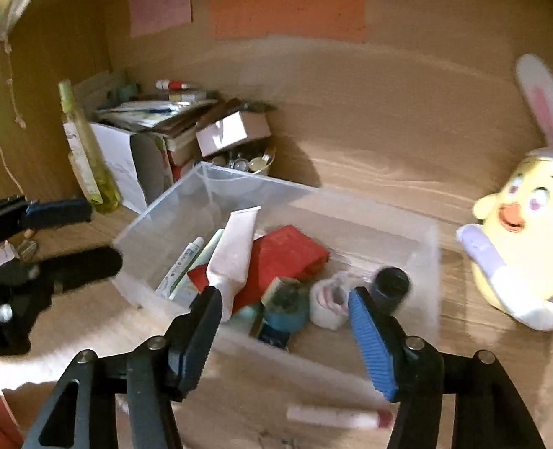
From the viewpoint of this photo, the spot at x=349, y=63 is 24.6 centimeters away.
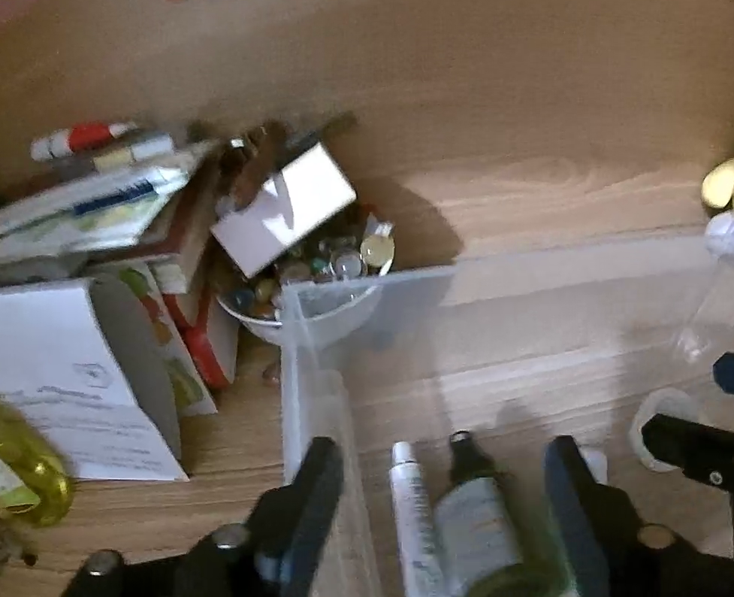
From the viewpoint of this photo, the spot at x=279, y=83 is 25.4 centimeters away.
